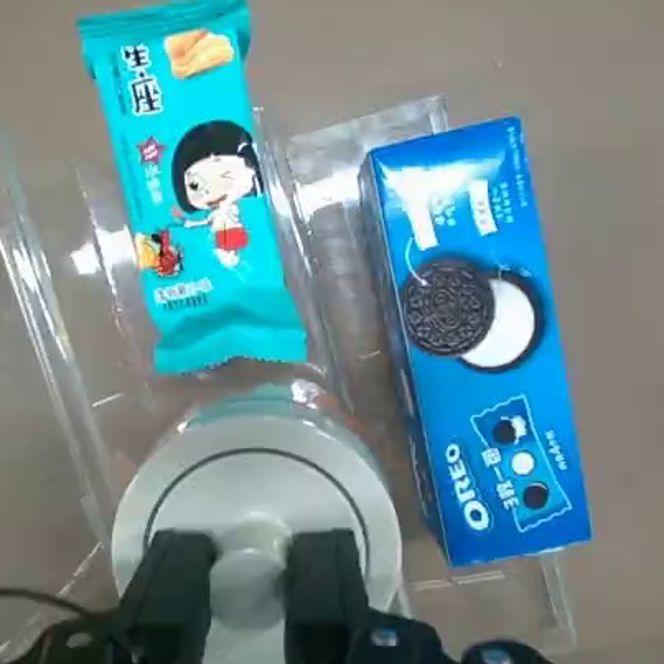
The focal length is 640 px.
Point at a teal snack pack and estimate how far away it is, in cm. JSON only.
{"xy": [167, 68], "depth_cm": 20.4}
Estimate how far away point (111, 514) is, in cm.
34.5
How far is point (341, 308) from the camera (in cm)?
33.5
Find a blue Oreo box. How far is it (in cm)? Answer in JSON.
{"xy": [448, 200], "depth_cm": 24.9}
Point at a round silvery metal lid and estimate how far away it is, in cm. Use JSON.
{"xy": [251, 480], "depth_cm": 16.3}
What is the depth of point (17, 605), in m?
0.351
